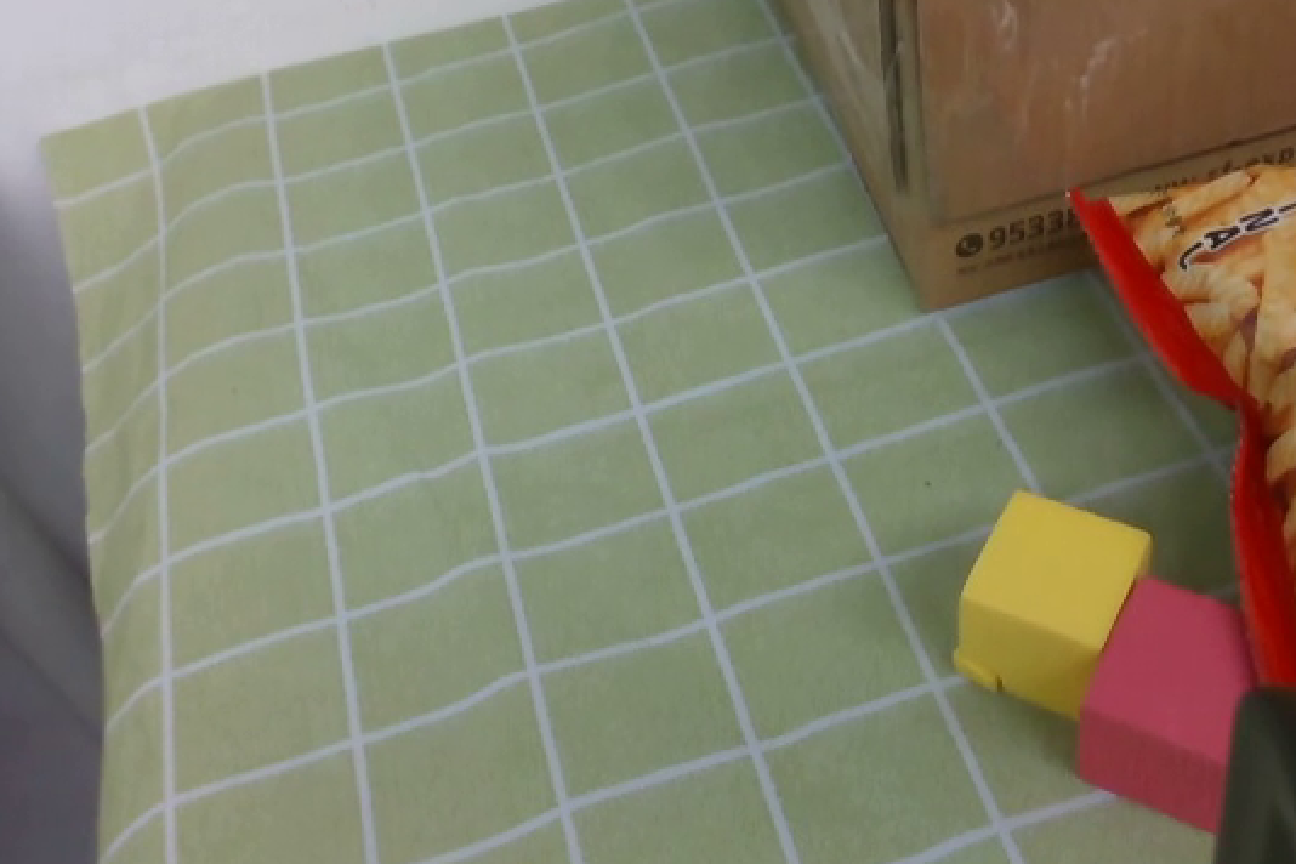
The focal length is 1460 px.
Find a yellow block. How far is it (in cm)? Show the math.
Pixel: (1049, 595)
Edges: (1003, 687), (1087, 510)
Size in pixels = sqrt((1087 - 1003)**2 + (687 - 510)**2) = 196 px
Physical size ~ 4.9 cm
Distance from the camera = focal length * physical size / size in pixels = 1460 * 4.9 / 196 = 36.5 cm
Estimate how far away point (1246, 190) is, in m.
0.382
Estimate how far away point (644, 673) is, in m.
0.386
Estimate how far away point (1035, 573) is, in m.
0.348
